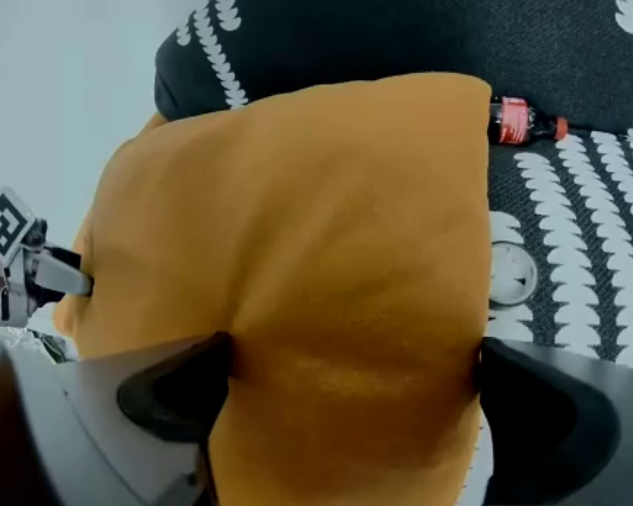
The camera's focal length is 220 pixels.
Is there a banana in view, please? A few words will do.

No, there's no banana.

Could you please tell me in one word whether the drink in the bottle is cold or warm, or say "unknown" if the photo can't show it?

Unknown

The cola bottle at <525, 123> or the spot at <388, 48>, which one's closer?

the cola bottle at <525, 123>

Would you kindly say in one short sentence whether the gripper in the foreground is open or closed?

The gripper is open, with its jaws wide apart.

